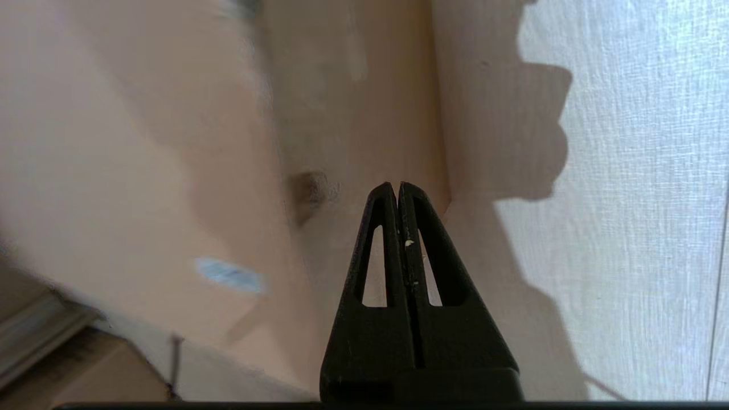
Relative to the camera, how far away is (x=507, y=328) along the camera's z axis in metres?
0.303

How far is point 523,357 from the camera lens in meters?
0.311

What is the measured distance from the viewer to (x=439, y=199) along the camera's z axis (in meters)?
0.243

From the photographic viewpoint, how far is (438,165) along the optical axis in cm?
23.5

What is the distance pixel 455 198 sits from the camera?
265 millimetres

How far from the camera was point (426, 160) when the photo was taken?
0.690ft

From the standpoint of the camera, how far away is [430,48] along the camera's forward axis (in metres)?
0.212

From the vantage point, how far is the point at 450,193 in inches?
10.36

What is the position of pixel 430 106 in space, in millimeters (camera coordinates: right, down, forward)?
(38, -58, 214)

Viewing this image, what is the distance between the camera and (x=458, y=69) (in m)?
0.217
